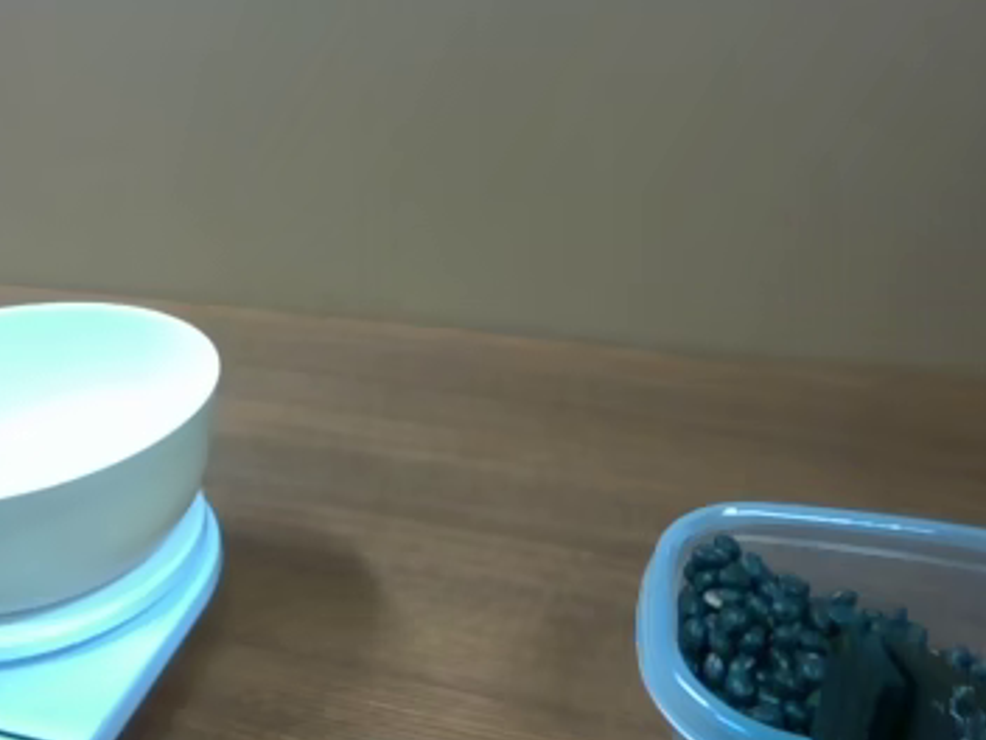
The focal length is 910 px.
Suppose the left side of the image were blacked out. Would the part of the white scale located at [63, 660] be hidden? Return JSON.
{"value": "yes"}

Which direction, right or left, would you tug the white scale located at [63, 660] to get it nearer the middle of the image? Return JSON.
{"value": "right"}

